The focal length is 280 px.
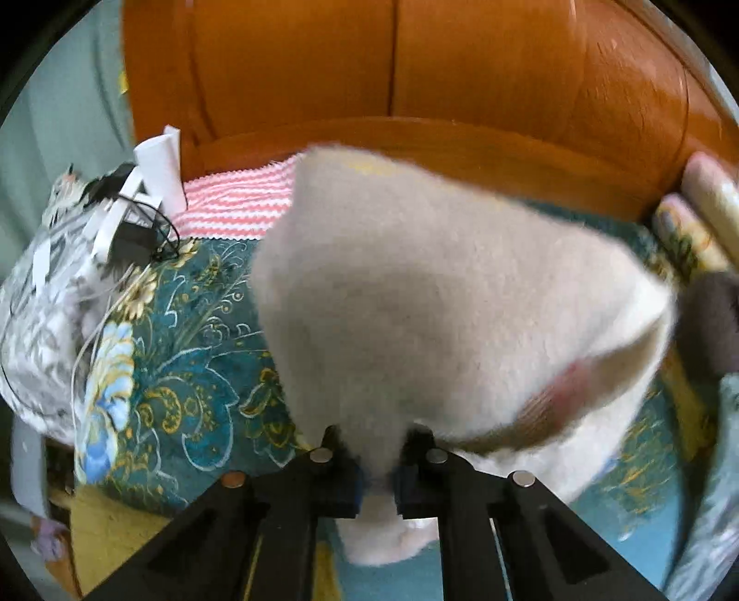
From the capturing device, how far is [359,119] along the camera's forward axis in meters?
0.323

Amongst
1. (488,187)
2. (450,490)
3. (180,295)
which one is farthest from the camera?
(488,187)

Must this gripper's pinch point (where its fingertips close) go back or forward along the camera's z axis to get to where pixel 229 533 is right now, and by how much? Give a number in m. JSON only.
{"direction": "back", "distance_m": 0.084}

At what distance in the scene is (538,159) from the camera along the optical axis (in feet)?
1.191

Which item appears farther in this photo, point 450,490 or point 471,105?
point 471,105

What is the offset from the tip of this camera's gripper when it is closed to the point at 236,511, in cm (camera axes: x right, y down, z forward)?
(-3.4, 1.2, -7.8)

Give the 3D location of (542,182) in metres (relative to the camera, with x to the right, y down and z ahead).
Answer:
(0.307, -0.257, 0.401)

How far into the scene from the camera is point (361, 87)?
11.03 inches

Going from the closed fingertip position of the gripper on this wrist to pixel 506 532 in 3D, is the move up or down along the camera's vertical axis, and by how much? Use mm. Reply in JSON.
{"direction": "down", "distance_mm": 22}

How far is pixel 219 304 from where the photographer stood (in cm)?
29.1

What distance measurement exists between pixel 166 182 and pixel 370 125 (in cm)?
33.1

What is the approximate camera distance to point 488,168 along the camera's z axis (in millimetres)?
390

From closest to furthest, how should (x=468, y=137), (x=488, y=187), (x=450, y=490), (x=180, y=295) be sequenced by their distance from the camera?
(x=450, y=490)
(x=180, y=295)
(x=468, y=137)
(x=488, y=187)

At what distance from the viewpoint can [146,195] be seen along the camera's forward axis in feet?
0.987

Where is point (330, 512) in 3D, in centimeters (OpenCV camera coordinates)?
(-1.2, 5.2, 6.6)

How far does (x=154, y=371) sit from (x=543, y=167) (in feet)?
2.118

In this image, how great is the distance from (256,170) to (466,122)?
0.332 meters

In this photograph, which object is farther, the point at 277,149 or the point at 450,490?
the point at 277,149

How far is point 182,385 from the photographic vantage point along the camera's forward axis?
0.239 meters

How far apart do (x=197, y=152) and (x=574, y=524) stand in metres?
0.541

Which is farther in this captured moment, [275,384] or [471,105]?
[471,105]

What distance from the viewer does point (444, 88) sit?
28.0 cm

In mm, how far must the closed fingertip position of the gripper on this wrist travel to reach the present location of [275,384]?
154

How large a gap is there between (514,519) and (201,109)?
1.666 ft

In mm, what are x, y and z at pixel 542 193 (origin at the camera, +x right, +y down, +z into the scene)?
(314, -244, 419)

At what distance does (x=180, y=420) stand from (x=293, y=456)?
0.123m

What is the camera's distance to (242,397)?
0.796ft
